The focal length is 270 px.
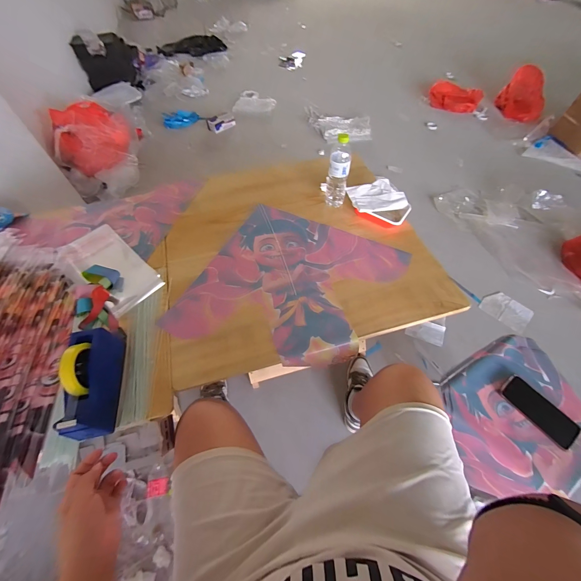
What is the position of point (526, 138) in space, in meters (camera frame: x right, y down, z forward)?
(1.506, -0.968, 1.730)

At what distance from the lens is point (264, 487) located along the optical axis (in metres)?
0.469

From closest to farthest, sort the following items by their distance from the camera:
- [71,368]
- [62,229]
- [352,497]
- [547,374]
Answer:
[352,497], [71,368], [547,374], [62,229]

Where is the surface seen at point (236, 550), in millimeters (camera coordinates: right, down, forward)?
(-79, 379, 396)

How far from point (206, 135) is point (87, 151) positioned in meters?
0.822

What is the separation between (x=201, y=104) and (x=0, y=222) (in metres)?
2.009

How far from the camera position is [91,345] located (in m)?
0.564

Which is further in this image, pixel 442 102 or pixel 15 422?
pixel 442 102

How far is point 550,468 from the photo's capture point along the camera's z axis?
22.70 inches

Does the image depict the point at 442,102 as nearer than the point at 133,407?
No

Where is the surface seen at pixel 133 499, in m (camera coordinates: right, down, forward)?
(-0.515, 0.686, 0.891)

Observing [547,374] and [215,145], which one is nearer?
[547,374]

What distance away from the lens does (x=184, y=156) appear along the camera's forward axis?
2.046m

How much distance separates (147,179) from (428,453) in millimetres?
2156

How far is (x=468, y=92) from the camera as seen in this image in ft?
6.855

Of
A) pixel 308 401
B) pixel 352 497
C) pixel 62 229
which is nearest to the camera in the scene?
pixel 352 497

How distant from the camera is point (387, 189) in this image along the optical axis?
894mm

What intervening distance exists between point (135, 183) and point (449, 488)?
217.3 cm

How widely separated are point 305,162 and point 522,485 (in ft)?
3.783

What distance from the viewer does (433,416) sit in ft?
1.662

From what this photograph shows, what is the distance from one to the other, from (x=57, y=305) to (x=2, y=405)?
0.821ft

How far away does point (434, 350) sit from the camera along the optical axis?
1.149 metres

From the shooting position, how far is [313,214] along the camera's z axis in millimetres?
925
